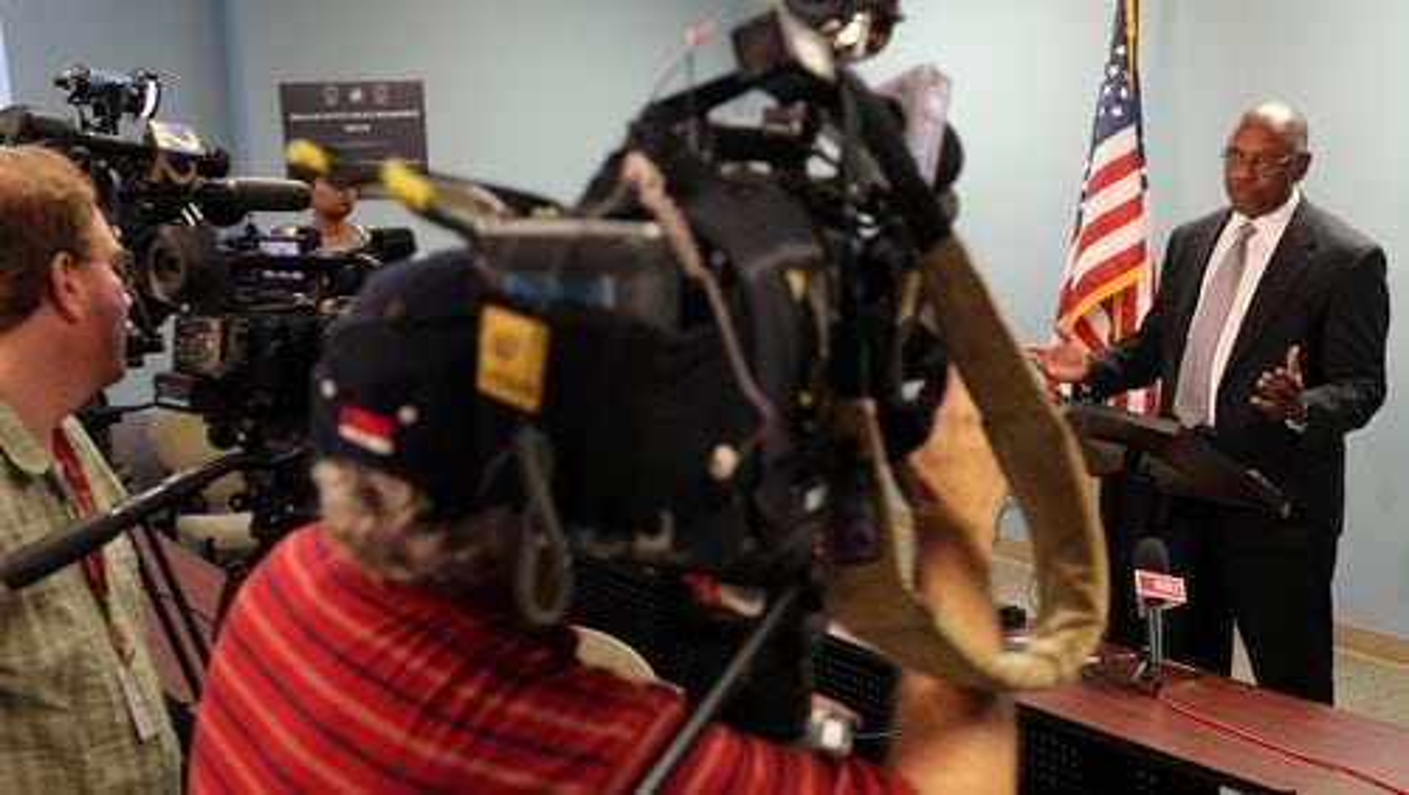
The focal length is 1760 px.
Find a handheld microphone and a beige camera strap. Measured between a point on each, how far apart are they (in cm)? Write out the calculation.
Handheld microphone: at (1153, 604), depth ≈ 251.3 cm
Beige camera strap: at (1029, 480), depth ≈ 143.3 cm
Difference across the image ≈ 44.1 cm
Depth difference = 251.3 − 143.3 = 108.0 cm
Total distance = √(difference across the image² + depth difference²) = √(44.1² + 108.0²) = 116.7 cm
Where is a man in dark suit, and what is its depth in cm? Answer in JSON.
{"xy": [1258, 401], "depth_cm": 318.0}
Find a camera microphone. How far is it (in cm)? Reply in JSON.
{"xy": [249, 198], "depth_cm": 217.7}
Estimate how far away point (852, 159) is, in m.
1.293
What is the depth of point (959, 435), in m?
1.432
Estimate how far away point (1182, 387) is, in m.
3.615
